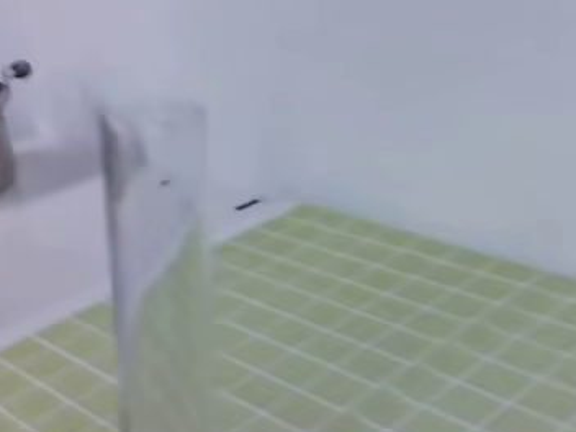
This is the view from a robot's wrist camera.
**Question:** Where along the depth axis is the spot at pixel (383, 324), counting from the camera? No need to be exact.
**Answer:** 33 in

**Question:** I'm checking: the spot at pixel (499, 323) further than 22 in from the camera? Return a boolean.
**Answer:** true

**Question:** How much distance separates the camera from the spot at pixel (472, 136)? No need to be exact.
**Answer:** 36 in

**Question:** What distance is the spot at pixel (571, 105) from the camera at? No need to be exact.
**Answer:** 33 in

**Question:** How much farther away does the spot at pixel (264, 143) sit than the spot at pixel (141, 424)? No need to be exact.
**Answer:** 16 in

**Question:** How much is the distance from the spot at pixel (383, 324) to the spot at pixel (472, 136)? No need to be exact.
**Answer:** 8 in

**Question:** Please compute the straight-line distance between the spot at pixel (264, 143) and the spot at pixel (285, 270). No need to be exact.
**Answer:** 9 in

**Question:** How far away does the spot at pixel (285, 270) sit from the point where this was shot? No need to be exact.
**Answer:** 38 in

